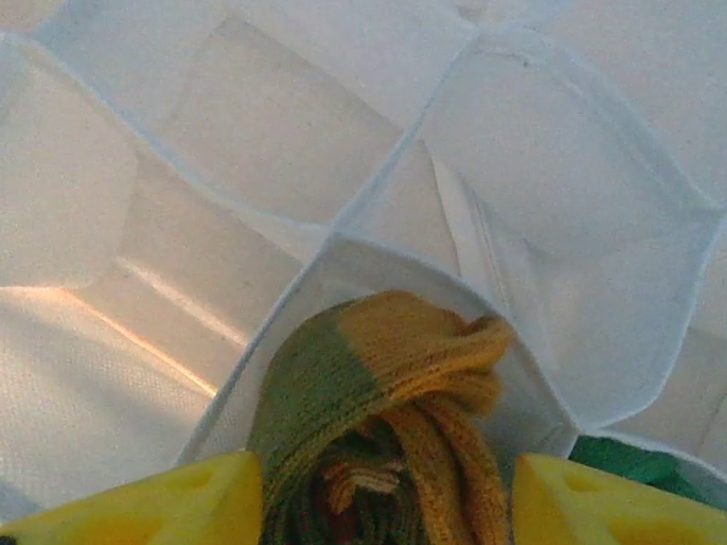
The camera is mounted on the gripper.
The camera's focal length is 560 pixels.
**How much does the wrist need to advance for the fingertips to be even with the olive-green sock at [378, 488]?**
0.9cm from the fingertips.

